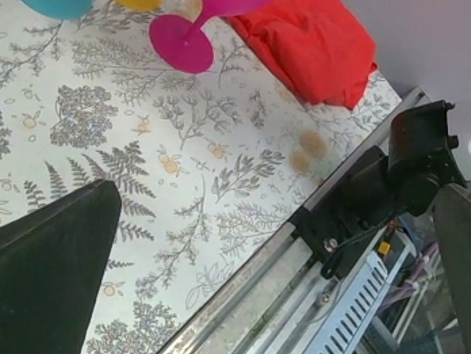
fingers to the floral cloth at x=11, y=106 how far
Round it.
Roughly 0.33 meters.
